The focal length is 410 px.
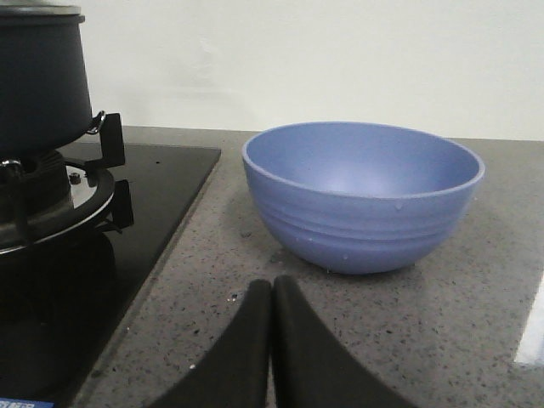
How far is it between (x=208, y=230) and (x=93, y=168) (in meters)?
0.141

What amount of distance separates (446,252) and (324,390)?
26.4 cm

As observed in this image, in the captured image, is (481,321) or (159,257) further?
(159,257)

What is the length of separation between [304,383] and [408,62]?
0.552 meters

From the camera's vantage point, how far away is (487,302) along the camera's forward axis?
0.250 metres

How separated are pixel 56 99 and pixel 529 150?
1.747ft

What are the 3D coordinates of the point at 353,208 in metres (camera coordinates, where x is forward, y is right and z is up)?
(0.208, 0.039, -0.007)

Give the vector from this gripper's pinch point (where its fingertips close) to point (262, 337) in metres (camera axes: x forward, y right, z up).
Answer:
(-0.035, -0.003, 0.004)

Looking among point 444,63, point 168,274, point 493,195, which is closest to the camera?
point 168,274

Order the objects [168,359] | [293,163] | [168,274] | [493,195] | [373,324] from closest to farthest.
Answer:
[168,359], [373,324], [168,274], [293,163], [493,195]

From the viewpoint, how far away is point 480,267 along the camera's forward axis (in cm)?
28.3

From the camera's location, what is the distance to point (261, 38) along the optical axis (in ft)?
1.783

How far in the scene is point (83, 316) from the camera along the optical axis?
0.224 metres

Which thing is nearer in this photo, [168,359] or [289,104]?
[168,359]

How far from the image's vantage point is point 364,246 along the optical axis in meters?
0.221

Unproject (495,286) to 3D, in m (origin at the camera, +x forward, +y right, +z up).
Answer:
(0.264, 0.138, -0.058)

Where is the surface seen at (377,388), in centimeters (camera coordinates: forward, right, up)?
(6.5, 1.6, -3.0)

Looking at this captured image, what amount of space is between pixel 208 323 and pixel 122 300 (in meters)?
0.052

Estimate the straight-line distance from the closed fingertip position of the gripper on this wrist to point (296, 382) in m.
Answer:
0.050

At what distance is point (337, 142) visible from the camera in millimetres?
330

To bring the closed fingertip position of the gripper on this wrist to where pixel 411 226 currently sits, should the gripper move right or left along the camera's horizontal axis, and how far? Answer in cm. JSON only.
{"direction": "right", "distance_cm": 6.8}

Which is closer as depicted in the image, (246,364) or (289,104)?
(246,364)

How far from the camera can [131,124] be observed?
0.595m

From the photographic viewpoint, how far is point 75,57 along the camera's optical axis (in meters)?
0.294

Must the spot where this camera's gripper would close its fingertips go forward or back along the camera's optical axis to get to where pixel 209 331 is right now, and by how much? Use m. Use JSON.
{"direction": "forward", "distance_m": 0.104}

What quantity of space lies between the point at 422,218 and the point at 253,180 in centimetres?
9.6

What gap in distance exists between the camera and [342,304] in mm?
244
